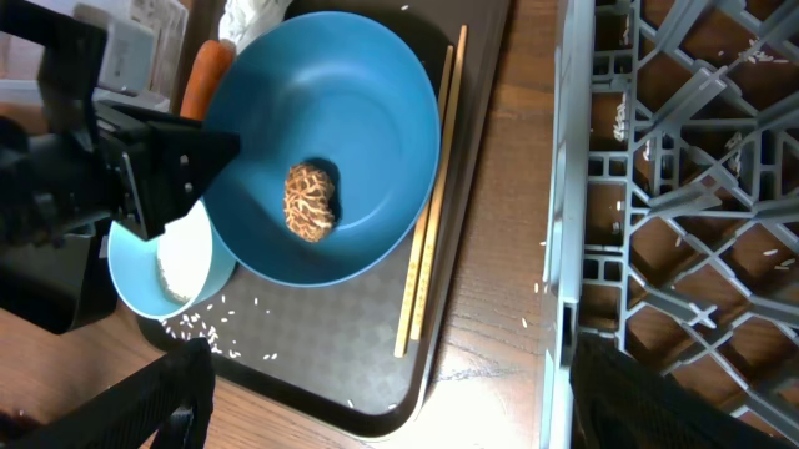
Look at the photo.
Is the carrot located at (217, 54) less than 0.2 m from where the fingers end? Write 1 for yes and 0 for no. 0
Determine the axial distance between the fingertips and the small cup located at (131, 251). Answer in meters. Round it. Roughly 0.25 m.
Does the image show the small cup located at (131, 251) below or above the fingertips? The small cup located at (131, 251) appears above the fingertips in the image.
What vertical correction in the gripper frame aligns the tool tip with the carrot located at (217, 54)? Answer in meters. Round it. The up/down move of the end effector in its own frame that lines it up with the carrot located at (217, 54) is 0.06 m up.
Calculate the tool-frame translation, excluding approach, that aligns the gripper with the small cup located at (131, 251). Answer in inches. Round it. It's 10 in to the left and 4 in down in the gripper's frame.
